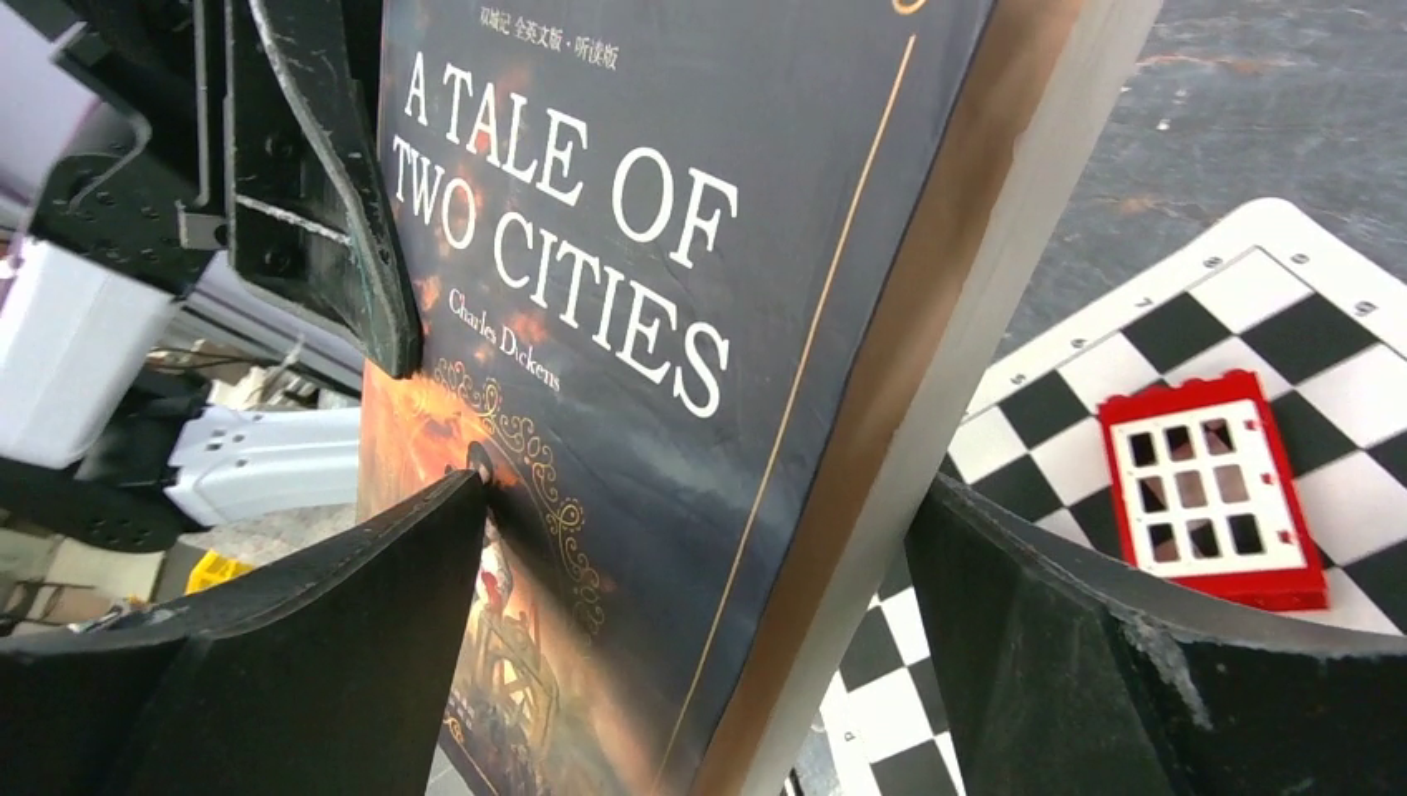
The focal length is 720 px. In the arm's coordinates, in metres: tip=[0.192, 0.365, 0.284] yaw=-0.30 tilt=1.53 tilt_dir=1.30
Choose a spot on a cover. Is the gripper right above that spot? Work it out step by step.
Cover: at (657, 158)
Where the gripper would land: (1052, 717)
Offset right in the picture ≈ 0.038 m, after correcting for the viewing angle (in raw pixels, the point is left of the landing spot)
Offset up in the picture ≈ 0.014 m
Picture right, in the arm's axes = (cos(yaw), sin(yaw)) = (cos(-0.30), sin(-0.30)) = (0.955, -0.296)
Picture up, in the arm's axes = (-sin(yaw), cos(yaw)) = (0.296, 0.955)
Move = offset right * picture right + offset up * picture up = 0.038 * (0.955, -0.296) + 0.014 * (0.296, 0.955) = (0.040, 0.002) m
Goal = tip + move = (0.192, 0.365) + (0.040, 0.002) = (0.232, 0.367) m
Distance to move = sqrt(0.040^2 + 0.002^2) = 0.040 m
Lined up (within 0.02 m)? 0.040 >= 0.02, so no
